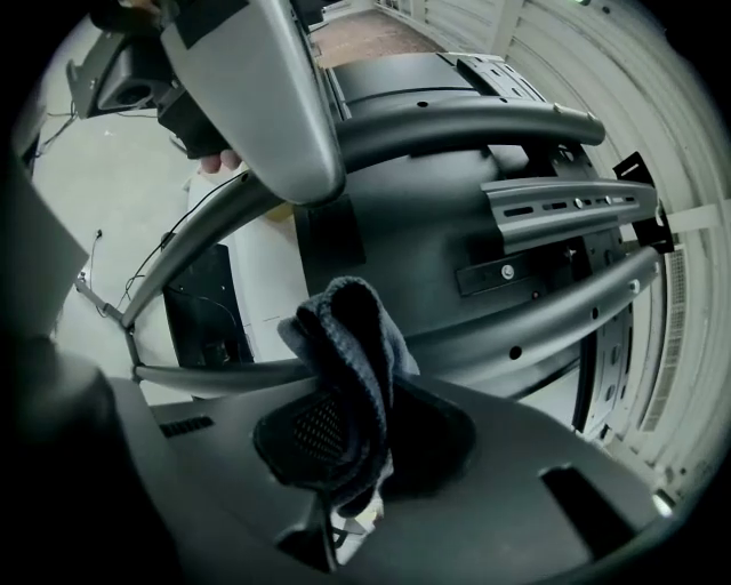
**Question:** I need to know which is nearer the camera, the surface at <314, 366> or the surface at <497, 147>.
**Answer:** The surface at <314, 366>.

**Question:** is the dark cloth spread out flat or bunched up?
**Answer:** bunched up

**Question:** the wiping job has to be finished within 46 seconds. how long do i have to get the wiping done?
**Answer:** 46 seconds

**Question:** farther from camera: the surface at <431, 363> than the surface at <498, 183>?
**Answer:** No.

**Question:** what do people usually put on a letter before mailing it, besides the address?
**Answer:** a postage stamp

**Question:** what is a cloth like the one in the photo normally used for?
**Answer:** it's normally used for wiping or dusting surfaces.

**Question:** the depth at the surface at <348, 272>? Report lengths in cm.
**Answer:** Approximately 20.3 cm.

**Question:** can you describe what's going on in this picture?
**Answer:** a gripper is holding a dark, bunched-up cloth near a big dark metal frame with curved tubes and slotted brackets. there's a pale floor with some cables on the left and white ridged panels on the right. the view is round and warped, like a fisheye lens.

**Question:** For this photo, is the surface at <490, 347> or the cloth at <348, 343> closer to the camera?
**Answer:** The cloth at <348, 343>.

